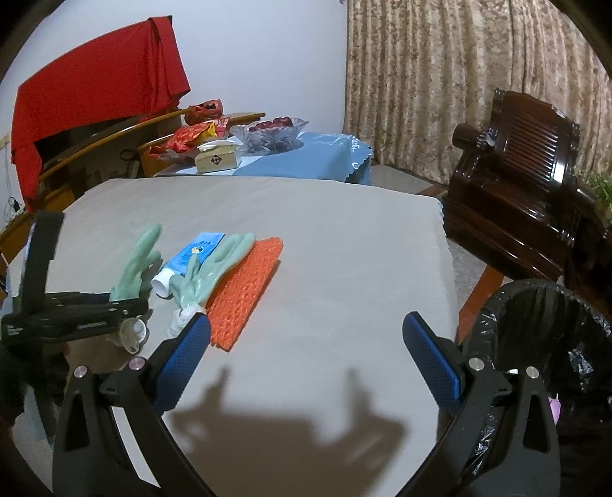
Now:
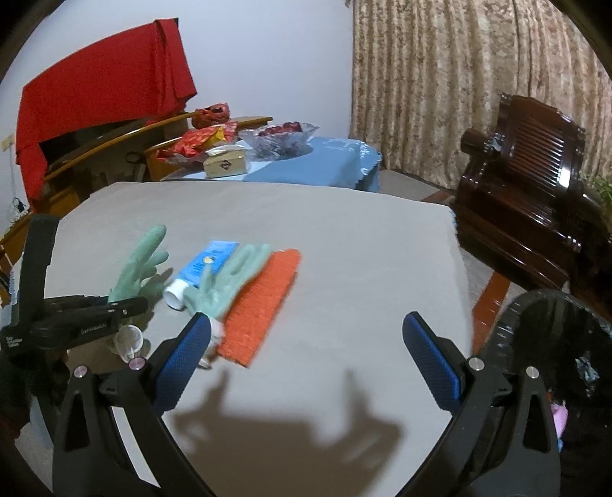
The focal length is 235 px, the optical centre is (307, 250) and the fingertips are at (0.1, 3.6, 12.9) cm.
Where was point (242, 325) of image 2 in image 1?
[223, 311]
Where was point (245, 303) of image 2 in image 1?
[227, 289]
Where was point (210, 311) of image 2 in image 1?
[193, 298]
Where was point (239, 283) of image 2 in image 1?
[222, 270]
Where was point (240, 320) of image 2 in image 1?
[221, 306]
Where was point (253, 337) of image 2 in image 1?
[233, 322]
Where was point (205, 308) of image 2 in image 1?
[189, 295]
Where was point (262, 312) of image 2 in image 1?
[243, 298]
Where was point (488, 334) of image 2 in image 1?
[472, 322]
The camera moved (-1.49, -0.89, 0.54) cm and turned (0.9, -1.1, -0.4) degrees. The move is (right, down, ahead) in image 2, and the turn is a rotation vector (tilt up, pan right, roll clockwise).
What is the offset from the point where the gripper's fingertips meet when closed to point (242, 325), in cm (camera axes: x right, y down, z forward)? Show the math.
Match in image 1: (223, 311)
Lens distortion: too large to triangulate
Estimated depth ≈ 20.0 cm
Right of the camera ≈ -5.9 cm
Down from the camera ≈ 6.8 cm
Offset = (right, down, depth) − fingertips = (-5.9, 6.8, 20.0) − (0.1, 3.6, 12.9) = (-6.0, 3.2, 7.1) cm
Would closing now pinch that exact spot? no
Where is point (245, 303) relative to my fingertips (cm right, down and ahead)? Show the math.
Match in image 1: (227, 289)
Lens distortion: too large to triangulate
Estimated depth ≈ 22.0 cm
Right of the camera ≈ -6.0 cm
Down from the camera ≈ 5.1 cm
Offset = (right, down, depth) − fingertips = (-6.0, 5.1, 22.0) − (0.1, 3.6, 12.9) = (-6.1, 1.5, 9.1) cm
Would closing now pinch that exact spot? no
